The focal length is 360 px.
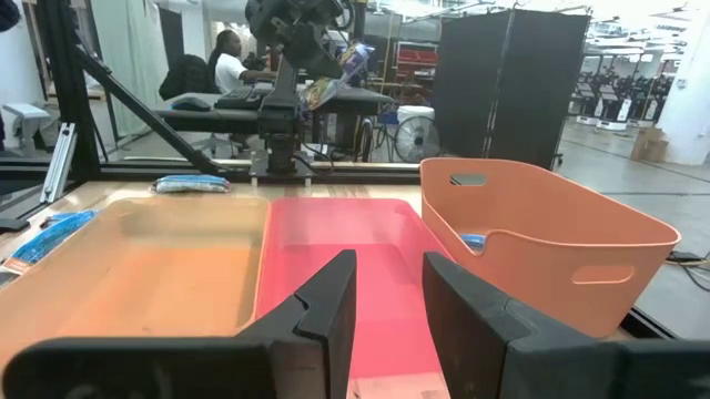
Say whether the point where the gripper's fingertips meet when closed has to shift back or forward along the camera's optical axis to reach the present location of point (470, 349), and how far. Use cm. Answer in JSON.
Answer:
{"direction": "back", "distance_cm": 3.8}

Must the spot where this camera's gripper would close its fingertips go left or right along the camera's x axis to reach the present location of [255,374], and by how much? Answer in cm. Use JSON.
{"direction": "left", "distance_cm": 2.1}

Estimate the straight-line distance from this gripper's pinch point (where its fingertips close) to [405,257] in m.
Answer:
0.381

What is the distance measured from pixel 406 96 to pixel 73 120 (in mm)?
3134

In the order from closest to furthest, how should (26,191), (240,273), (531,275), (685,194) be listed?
1. (531,275)
2. (240,273)
3. (26,191)
4. (685,194)

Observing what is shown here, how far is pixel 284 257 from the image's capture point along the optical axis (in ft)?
1.514

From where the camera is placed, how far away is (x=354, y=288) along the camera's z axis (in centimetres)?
9.0

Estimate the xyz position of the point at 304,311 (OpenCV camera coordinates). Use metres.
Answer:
(-0.010, 0.021, 0.067)

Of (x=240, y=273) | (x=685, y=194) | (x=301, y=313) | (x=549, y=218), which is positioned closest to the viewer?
(x=301, y=313)

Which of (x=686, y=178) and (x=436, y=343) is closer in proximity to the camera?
(x=436, y=343)

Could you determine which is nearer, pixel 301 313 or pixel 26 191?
pixel 301 313

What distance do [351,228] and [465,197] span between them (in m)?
0.186

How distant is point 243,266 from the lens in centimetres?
43.5

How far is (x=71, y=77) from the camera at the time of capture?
0.597 m

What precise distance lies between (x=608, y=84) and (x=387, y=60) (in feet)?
9.783

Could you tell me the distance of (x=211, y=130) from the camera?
3.608ft

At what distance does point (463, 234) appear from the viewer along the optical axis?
21.90 inches

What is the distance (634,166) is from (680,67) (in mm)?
1146

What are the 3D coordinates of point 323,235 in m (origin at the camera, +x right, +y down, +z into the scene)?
(-0.045, 0.046, 0.496)

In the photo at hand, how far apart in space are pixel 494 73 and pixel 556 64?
42.3cm

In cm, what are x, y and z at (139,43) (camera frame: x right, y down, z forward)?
(-215.9, -157.5, 355.5)

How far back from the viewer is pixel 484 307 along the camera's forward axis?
0.070 m

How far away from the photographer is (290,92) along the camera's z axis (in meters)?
0.688

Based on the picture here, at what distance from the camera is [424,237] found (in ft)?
1.402

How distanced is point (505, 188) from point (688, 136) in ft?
16.133

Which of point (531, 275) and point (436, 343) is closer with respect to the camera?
point (436, 343)

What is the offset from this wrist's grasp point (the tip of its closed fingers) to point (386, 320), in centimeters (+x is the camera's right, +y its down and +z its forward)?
(2.0, 10.1, 25.2)
